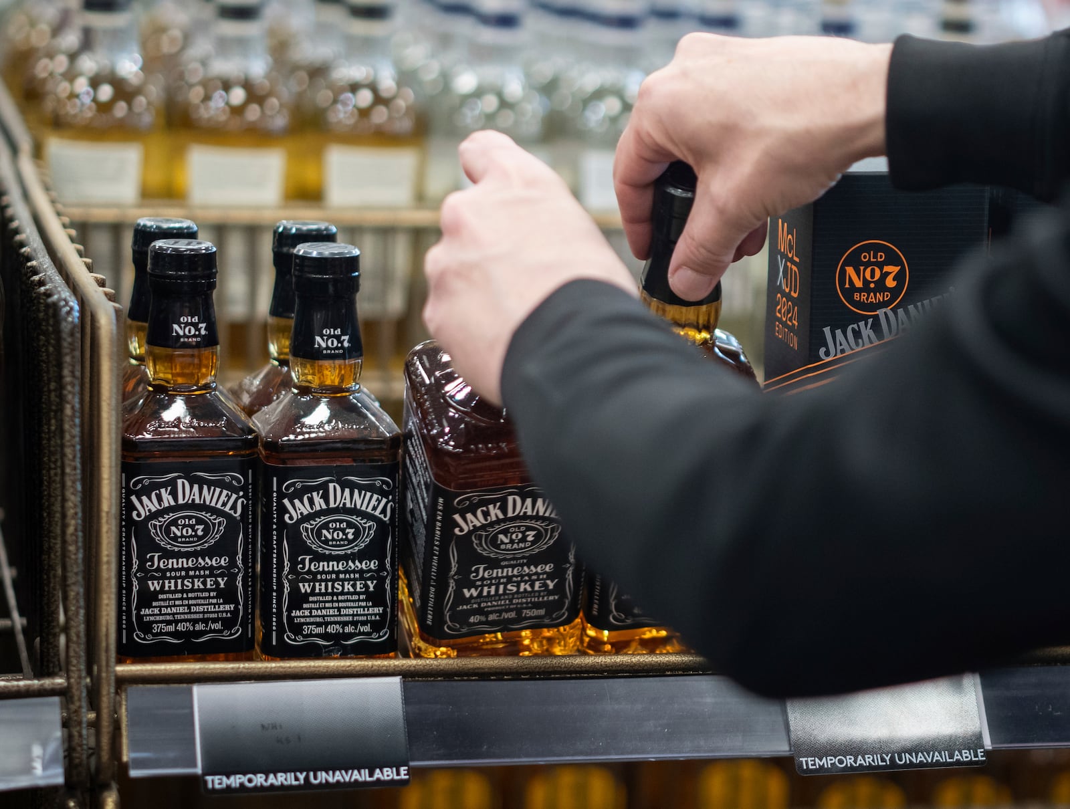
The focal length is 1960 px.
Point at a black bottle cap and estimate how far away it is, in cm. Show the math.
Position in the image: (670, 233)
Edges: (669, 304), (674, 162)
Span in the image = √((674 − 669)² + (304 − 162)²) = 142 px
Actual span ≈ 6.7 cm
Depth = focal length × actual span / span in the image = 1960 × 6.7 / 142 = 92.5 cm
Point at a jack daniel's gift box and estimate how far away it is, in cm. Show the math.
Position in the image: (859, 270)
Edges: (765, 356), (982, 186)
Span in the image = √((982 − 765)² + (356 − 186)²) = 276 px
Actual span ≈ 13.1 cm
Depth = focal length × actual span / span in the image = 1960 × 13.1 / 276 = 93.0 cm
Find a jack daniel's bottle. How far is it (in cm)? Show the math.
Position in the image: (716, 345)
Edges: (622, 650), (690, 170)
Span in the image = √((690 − 622)² + (650 − 170)²) = 485 px
Actual span ≈ 23.5 cm
Depth = focal length × actual span / span in the image = 1960 × 23.5 / 485 = 95.0 cm
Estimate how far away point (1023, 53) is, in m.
0.819
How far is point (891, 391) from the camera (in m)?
0.669
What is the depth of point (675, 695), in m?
0.905
